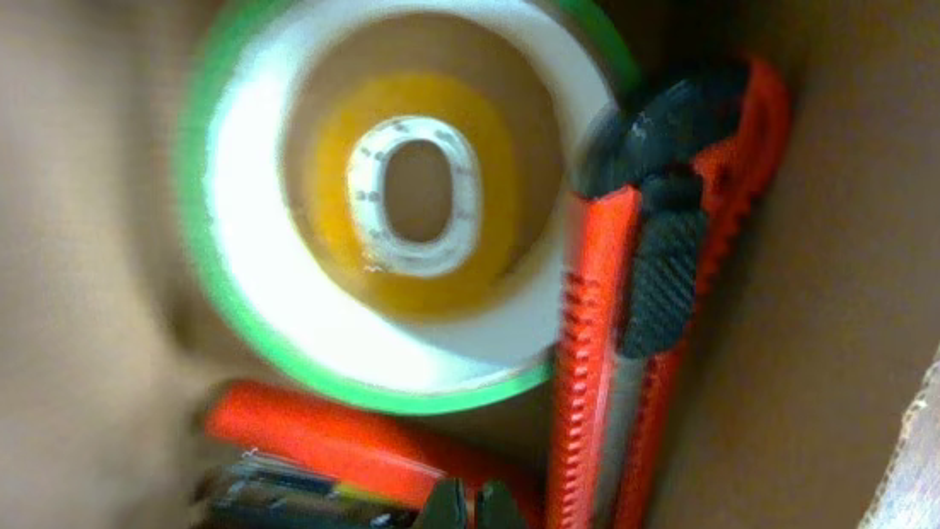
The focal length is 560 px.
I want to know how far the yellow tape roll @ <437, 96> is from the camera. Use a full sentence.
From the viewpoint of this photo, the yellow tape roll @ <437, 96> is 0.129 metres away.
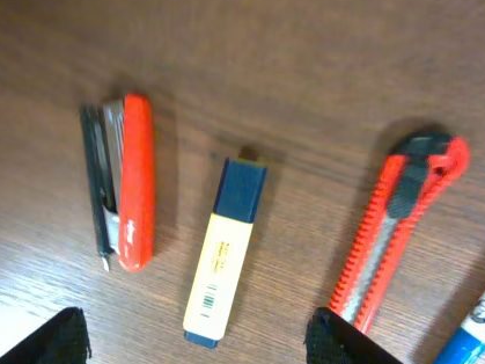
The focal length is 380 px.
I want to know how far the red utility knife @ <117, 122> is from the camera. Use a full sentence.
From the viewpoint of this photo, the red utility knife @ <117, 122> is 0.225 metres away.
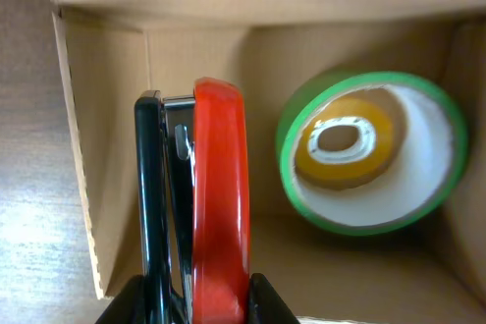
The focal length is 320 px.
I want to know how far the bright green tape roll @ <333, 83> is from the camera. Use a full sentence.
From the viewpoint of this photo, the bright green tape roll @ <333, 83> is 0.161 metres away.
